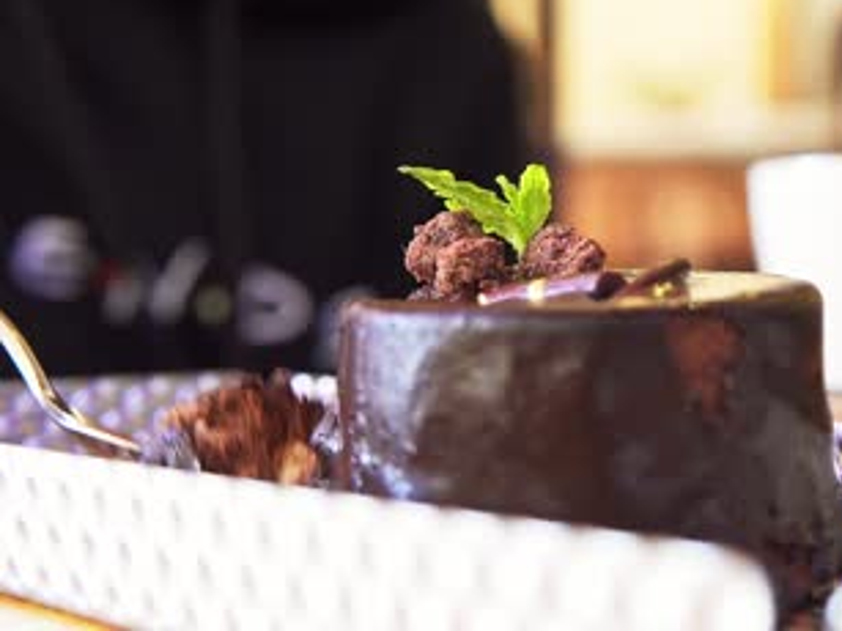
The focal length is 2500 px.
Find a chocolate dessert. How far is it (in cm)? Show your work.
Position in the image: (599, 401)
Edges: (346, 336), (829, 456)
Apparent span = sqrt((829 - 346)**2 + (456 - 336)**2) = 498 px
Actual span ~ 7.6 cm
Distance from the camera = focal length * actual span / apparent span = 2500 * 7.6 / 498 = 38.2 cm
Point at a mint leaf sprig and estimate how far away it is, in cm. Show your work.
Position in the image: (492, 207)
Edges: (399, 168), (547, 215)
Apparent span = sqrt((547 - 399)**2 + (215 - 168)**2) = 155 px
Actual span ~ 2.7 cm
Distance from the camera = focal length * actual span / apparent span = 2500 * 2.7 / 155 = 43.5 cm
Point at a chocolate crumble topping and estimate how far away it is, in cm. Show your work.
Position in the image: (486, 259)
Edges: (407, 262), (604, 253)
Apparent span = sqrt((604 - 407)**2 + (262 - 253)**2) = 197 px
Actual span ~ 3.3 cm
Distance from the camera = focal length * actual span / apparent span = 2500 * 3.3 / 197 = 41.9 cm
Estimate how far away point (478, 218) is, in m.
0.43
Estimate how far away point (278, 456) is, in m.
0.41
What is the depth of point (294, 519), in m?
0.34
